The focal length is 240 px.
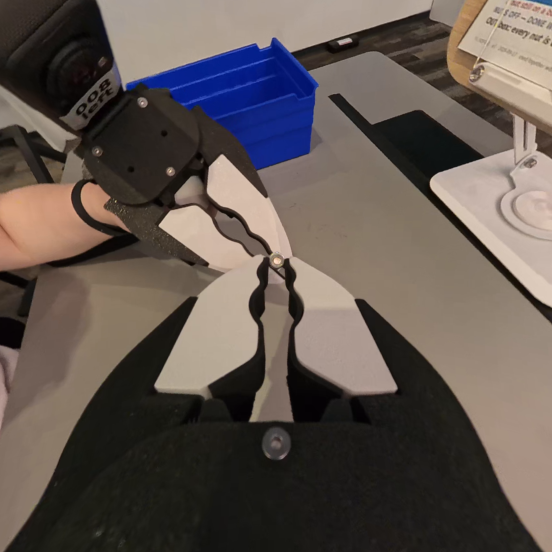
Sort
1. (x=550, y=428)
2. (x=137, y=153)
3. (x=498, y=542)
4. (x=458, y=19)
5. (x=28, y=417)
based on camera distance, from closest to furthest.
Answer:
(x=498, y=542), (x=137, y=153), (x=550, y=428), (x=458, y=19), (x=28, y=417)

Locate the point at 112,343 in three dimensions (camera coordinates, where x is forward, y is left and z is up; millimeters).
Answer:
(292, 199, -83)

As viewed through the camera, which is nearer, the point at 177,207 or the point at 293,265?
the point at 293,265

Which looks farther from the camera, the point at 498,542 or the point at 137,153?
the point at 137,153

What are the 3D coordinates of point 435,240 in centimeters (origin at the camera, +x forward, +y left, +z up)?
(29.7, -20.1, 4.3)

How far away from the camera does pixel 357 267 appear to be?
0.294 meters

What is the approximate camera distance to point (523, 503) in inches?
6.88

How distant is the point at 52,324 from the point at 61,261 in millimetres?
103

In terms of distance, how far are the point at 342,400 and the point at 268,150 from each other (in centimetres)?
40.1

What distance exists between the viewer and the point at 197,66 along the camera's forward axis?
42.5cm

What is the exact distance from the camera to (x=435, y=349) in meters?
0.236

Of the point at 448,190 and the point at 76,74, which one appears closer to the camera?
the point at 76,74

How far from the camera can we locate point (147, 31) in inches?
75.47

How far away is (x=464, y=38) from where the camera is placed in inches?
9.13

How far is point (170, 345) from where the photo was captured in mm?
74

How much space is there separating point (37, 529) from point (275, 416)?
8.36 inches

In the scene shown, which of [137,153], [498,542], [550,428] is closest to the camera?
[498,542]

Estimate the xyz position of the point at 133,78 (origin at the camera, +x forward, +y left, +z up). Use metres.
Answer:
(2.108, 1.238, 1.724)

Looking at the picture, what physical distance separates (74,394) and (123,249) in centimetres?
20.2

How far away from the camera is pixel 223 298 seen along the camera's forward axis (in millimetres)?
94

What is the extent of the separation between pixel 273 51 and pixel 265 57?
0.70 inches

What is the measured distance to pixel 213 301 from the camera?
0.303 ft

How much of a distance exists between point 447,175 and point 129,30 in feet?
8.956
